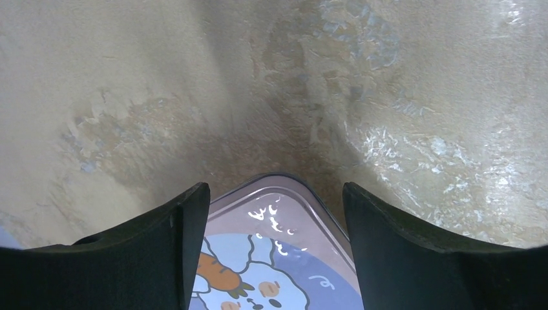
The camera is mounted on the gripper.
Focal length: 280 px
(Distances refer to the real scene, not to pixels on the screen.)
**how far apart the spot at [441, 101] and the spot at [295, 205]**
Looks like 98 mm.

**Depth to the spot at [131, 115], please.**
The spot at [131, 115] sits about 221 mm away.

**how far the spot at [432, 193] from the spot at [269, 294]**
Around 127 mm.

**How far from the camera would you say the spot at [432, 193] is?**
I'd say 183 mm.

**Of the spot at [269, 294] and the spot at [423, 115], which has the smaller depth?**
Looks like the spot at [423, 115].

